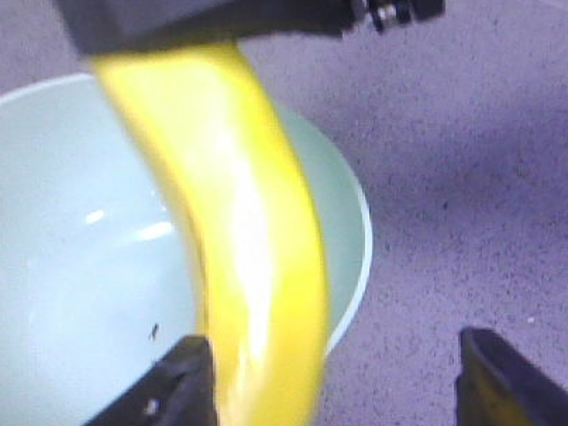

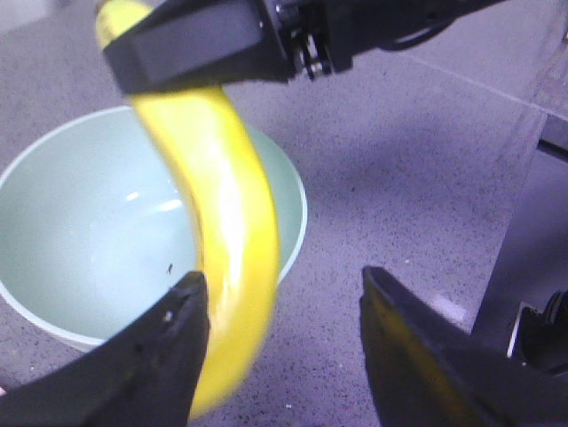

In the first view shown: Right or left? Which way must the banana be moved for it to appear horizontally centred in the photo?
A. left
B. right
B
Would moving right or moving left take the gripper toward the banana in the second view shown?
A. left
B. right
A
